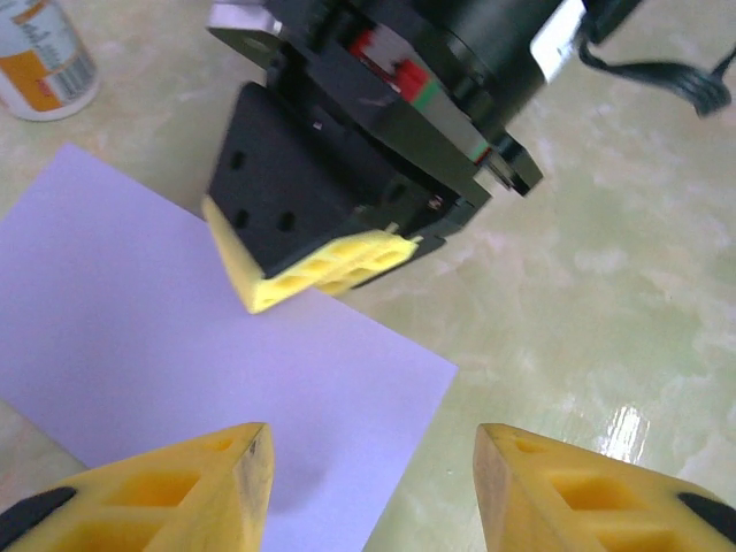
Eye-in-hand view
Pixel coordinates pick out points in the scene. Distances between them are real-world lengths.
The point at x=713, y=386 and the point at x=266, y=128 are 20.3 cm apart.
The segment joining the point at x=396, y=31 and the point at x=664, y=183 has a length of 20.9 cm.
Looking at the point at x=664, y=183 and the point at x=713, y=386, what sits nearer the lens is the point at x=713, y=386.
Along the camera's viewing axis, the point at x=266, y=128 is 12.3 cm out.
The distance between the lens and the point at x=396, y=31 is 8.6 cm.
